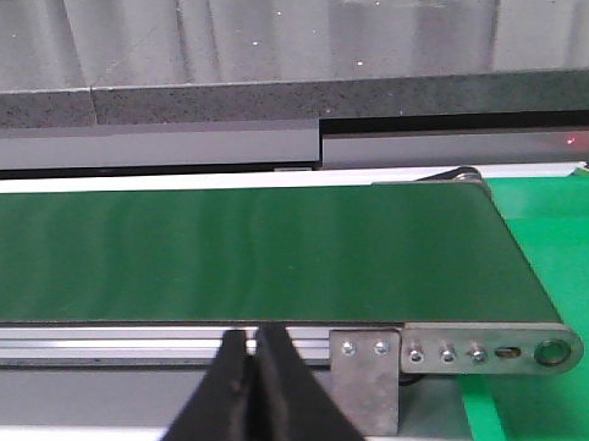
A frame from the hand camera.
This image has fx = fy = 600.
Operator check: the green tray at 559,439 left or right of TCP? Right.
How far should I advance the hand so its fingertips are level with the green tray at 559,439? 14.8 centimeters.
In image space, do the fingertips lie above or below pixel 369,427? Above.
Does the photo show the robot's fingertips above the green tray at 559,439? Yes.
